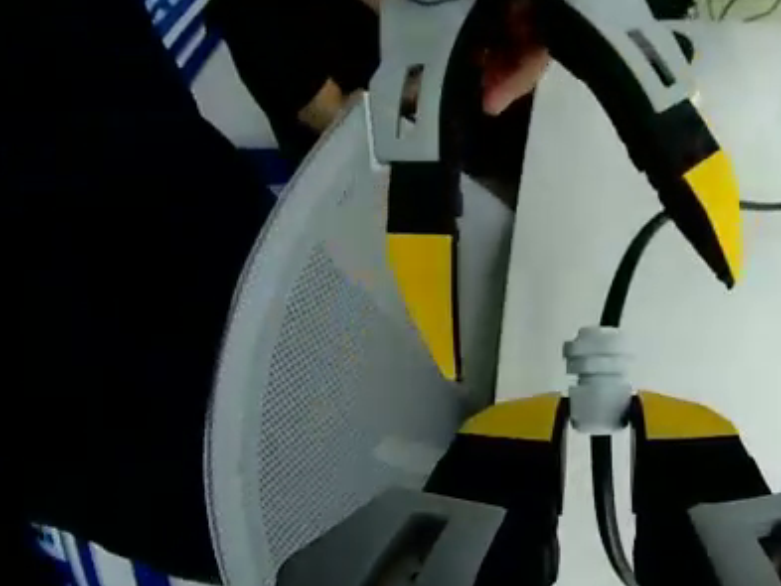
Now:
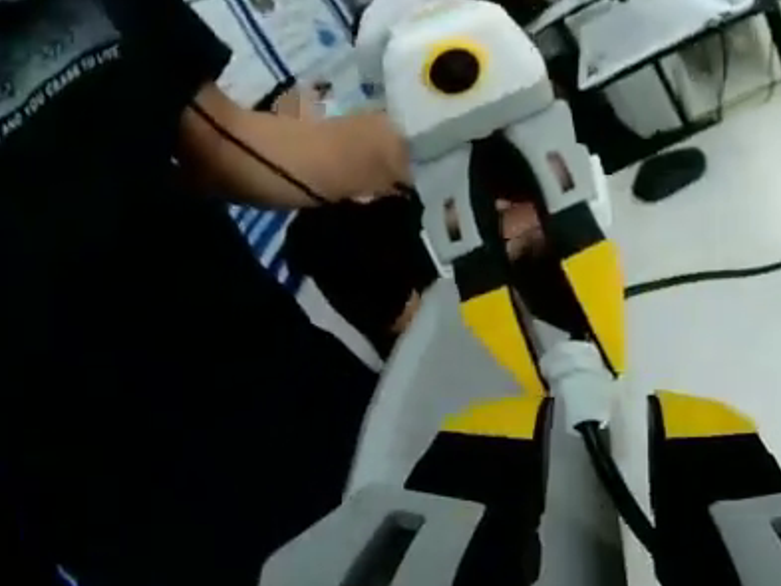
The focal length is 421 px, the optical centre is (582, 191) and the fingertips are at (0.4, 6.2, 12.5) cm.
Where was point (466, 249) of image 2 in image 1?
[414, 156]
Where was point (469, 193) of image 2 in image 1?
[447, 65]
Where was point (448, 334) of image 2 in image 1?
[358, 187]
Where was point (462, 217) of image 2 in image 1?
[424, 94]
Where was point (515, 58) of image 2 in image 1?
out of view
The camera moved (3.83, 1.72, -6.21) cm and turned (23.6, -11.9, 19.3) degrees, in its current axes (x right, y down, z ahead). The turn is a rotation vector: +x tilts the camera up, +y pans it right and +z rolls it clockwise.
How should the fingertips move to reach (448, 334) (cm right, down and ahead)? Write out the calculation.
Same point in image 1: (358, 187)
Lens distortion: too large to triangulate
Depth ≈ 32.0 cm
Right of the camera ≈ -11.1 cm
Down from the camera ≈ 11.8 cm
From the fingertips = (right, down, depth) - fingertips = (-11.1, 11.8, 32.0) - (0.4, 6.2, 12.5) = (-11.5, 5.6, 19.5) cm
Between the fingers? no
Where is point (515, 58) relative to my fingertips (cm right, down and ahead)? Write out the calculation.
Same point in image 1: out of view, so can't triangulate
Depth ≈ 18.0 cm
Right of the camera ≈ -3.0 cm
Down from the camera ≈ -6.0 cm
From the fingertips = (right, down, depth) - fingertips = (-3.0, -6.0, 18.0) - (0.4, 6.2, 12.5) = (-3.4, -12.2, 5.5) cm
Between the fingers? no
